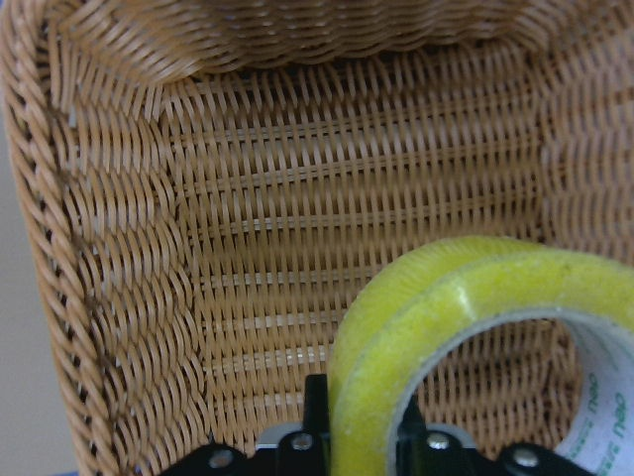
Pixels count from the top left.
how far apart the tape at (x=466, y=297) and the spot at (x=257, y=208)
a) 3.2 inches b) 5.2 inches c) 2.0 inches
b) 5.2 inches

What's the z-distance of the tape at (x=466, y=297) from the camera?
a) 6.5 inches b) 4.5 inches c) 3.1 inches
b) 4.5 inches

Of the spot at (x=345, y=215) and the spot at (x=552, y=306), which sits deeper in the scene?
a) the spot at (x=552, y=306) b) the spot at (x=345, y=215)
b) the spot at (x=345, y=215)

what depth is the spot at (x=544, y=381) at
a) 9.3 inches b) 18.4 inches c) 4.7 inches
a) 9.3 inches

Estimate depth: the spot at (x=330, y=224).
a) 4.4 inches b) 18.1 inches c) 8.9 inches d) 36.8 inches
c) 8.9 inches

